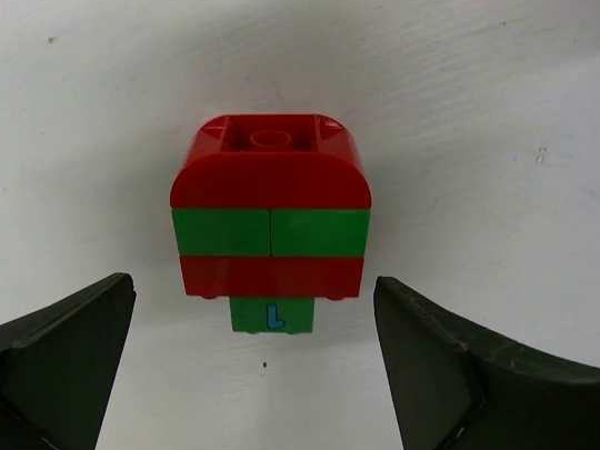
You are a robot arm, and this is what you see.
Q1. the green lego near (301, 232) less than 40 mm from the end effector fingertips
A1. yes

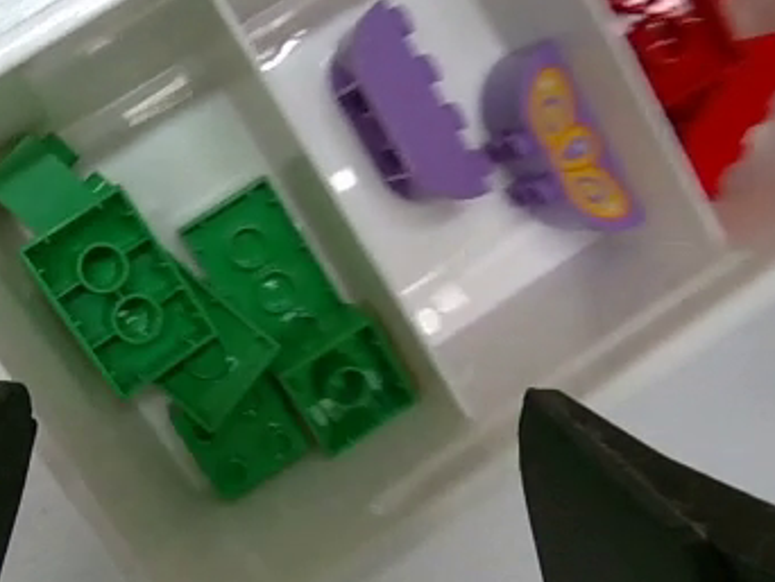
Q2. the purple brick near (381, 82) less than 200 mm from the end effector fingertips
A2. yes

